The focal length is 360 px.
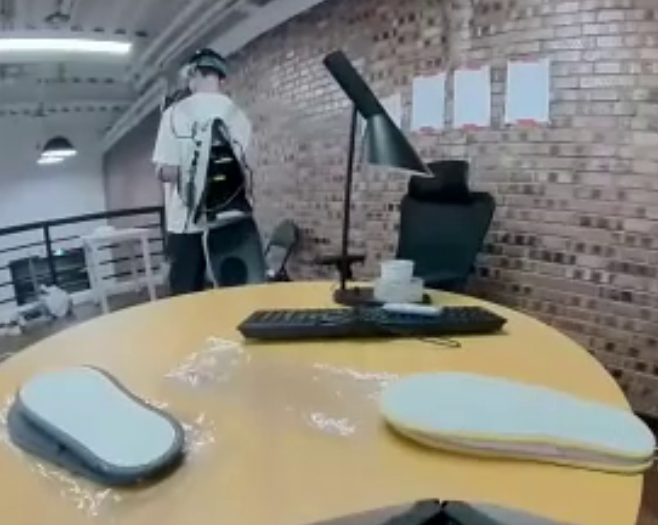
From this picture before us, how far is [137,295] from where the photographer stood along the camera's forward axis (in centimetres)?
437.4

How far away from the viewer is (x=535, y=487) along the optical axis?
0.738 ft

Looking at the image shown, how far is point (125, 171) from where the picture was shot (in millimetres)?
5668

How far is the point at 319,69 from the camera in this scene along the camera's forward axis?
260.0 centimetres

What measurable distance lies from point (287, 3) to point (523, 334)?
3257 millimetres

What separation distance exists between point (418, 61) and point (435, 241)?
1124 millimetres

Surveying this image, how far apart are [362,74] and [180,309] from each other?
2007mm

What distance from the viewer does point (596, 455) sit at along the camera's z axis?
227 millimetres

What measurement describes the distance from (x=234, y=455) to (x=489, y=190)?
1.735m

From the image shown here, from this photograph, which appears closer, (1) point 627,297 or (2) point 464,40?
(1) point 627,297

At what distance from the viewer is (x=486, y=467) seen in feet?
0.852

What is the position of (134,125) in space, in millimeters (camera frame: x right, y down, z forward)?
(-2895, -2034, 5376)

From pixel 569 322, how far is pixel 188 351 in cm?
159.0

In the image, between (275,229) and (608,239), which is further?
(275,229)

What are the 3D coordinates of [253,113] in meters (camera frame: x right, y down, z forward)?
(-0.692, -1.315, 3.308)

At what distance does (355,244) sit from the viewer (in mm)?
2492

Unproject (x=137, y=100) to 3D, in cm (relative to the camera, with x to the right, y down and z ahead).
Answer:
(-281.4, -233.5, 521.4)

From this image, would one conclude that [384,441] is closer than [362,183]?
Yes

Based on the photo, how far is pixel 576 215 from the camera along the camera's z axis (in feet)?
4.545

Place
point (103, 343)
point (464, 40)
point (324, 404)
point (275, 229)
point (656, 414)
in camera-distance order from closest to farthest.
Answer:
point (324, 404) < point (103, 343) < point (656, 414) < point (464, 40) < point (275, 229)

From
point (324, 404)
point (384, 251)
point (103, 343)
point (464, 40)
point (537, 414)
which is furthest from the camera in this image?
point (384, 251)

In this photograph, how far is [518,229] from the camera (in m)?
1.610

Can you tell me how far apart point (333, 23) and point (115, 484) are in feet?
9.371
